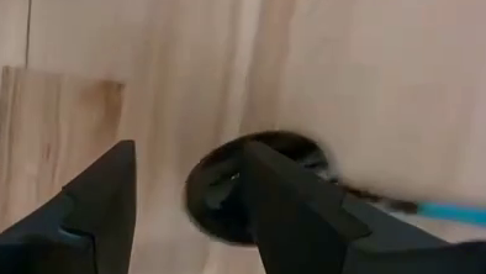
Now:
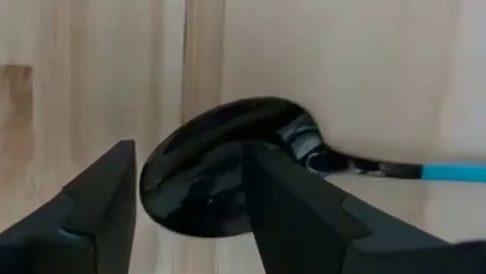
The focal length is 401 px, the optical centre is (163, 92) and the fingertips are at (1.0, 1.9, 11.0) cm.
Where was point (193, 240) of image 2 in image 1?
[235, 245]
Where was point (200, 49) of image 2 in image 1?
[260, 89]
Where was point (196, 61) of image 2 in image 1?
[256, 98]
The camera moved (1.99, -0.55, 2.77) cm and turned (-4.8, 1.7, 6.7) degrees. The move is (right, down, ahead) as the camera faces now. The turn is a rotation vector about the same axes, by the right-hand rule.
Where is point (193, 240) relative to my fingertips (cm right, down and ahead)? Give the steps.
Same point in image 1: (235, 245)
Lens distortion: small
Without the rotation = (235, 245) rotated by (4.8, -1.7, -6.7) degrees = (236, 199)
Parallax in x = 236 − 193 = 43 px
Pixels from centre = 236 − 163 = 73 px
Depth = (focal length × move right − pixels from centre × move ahead) ÷ parallax = (401 × 1.99 − 73 × 2.77) ÷ 43 = (797.99 − 202.21) ÷ 43 = 595.78 ÷ 43 = 13.9 cm
Right of the camera = (x − centre x) × depth ÷ focal length = (193 − 163) × 13.9 ÷ 401 = 1.0 cm
Down from the camera = (y − centre y) × depth ÷ focal length = (240 − 92) × 13.9 ÷ 401 = 5.1 cm
From the fingertips = (right, down, depth) − fingertips = (1.0, 5.1, 13.9) − (1.0, 1.9, 11.0) = (0.0, 3.2, 2.9) cm
Would the fingertips close on that exact spot? no
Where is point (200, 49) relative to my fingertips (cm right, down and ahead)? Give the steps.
Same point in image 1: (260, 89)
Lens distortion: small
Without the rotation = (260, 89) rotated by (4.8, -1.7, -6.7) degrees = (245, 45)
Parallax in x = 245 − 200 = 45 px
Pixels from centre = 245 − 163 = 82 px
Depth = (focal length × move right − pixels from centre × move ahead) ÷ parallax = (401 × 1.99 − 82 × 2.77) ÷ 45 = (797.99 − 227.14) ÷ 45 = 570.85 ÷ 45 = 12.7 cm
Right of the camera = (x − centre x) × depth ÷ focal length = (200 − 163) × 12.7 ÷ 401 = 1.2 cm
Down from the camera = (y − centre y) × depth ÷ focal length = (49 − 92) × 12.7 ÷ 401 = -1.4 cm
From the fingertips = (right, down, depth) − fingertips = (1.2, -1.4, 12.7) − (1.0, 1.9, 11.0) = (0.2, -3.3, 1.7) cm
Would the fingertips close on that exact spot? no
